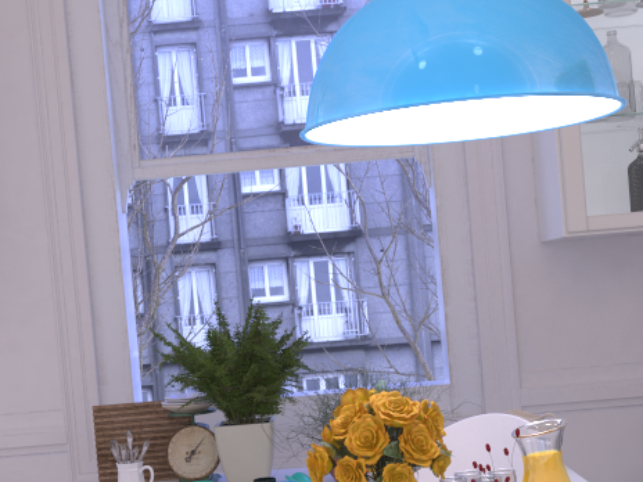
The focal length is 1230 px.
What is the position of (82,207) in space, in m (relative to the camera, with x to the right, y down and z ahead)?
(-0.77, -0.11, 3.95)

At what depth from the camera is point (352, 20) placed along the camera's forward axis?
2088 millimetres

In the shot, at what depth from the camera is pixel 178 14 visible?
4.10m

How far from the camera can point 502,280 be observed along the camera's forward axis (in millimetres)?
3905

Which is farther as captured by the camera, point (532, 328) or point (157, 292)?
point (157, 292)

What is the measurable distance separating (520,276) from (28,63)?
5.59 feet

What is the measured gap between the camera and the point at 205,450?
3.44 metres

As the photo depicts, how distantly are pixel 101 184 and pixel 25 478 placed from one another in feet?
3.20

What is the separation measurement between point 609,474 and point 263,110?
163cm

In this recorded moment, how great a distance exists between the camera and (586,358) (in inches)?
154

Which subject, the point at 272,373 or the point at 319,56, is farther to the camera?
the point at 319,56

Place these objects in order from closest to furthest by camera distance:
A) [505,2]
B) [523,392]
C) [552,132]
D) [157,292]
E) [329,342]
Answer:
[505,2] < [552,132] < [523,392] < [157,292] < [329,342]

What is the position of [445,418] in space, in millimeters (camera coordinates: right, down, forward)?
(398, 572, 3919)

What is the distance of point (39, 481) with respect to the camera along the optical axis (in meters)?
3.89

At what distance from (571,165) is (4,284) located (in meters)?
1.80

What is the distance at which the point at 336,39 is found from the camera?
2.10 meters

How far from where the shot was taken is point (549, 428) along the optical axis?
2014mm

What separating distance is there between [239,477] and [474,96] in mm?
1728

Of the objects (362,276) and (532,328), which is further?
(362,276)

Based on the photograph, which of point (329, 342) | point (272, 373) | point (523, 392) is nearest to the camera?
point (272, 373)

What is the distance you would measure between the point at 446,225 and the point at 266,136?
664 millimetres

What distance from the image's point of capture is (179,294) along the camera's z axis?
7254 millimetres

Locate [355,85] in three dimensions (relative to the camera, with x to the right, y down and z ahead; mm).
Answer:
(54, -248, 1994)
